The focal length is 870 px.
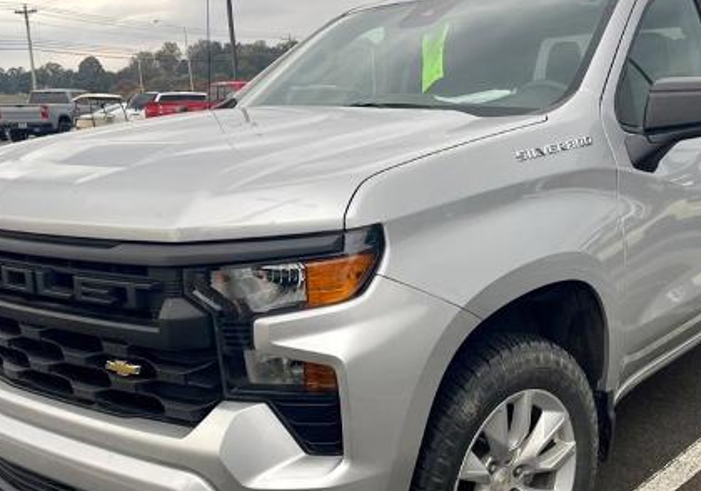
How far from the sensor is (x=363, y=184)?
1954 mm

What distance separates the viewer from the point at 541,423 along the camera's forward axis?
2376mm

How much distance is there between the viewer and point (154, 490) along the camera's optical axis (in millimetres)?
1932

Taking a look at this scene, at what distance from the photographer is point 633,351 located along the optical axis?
2.83 meters

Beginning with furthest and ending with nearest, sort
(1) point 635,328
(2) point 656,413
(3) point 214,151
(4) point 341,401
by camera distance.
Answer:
1. (2) point 656,413
2. (1) point 635,328
3. (3) point 214,151
4. (4) point 341,401

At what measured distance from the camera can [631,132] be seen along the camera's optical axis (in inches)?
109

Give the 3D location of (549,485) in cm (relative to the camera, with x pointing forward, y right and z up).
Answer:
(245, 57, -69)

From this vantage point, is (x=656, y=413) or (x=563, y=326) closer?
(x=563, y=326)

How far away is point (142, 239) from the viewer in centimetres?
193

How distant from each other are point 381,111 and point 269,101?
0.86 meters

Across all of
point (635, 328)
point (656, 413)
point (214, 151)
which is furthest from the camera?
point (656, 413)

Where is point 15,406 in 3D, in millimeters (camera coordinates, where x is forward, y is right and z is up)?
(2268, -868, -419)

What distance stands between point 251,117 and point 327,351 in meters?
1.45

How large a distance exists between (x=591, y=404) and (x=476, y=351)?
0.51 meters

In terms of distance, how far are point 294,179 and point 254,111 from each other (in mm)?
1407

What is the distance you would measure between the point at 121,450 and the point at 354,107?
1.54 m

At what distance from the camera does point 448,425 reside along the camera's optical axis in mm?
2066

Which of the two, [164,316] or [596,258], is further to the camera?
[596,258]

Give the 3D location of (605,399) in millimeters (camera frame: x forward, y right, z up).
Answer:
(2752, 817, -495)

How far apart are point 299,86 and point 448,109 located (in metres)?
0.97

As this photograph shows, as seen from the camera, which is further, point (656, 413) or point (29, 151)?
point (656, 413)

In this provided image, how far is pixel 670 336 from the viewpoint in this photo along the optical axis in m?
3.09

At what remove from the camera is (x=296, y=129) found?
8.68 ft
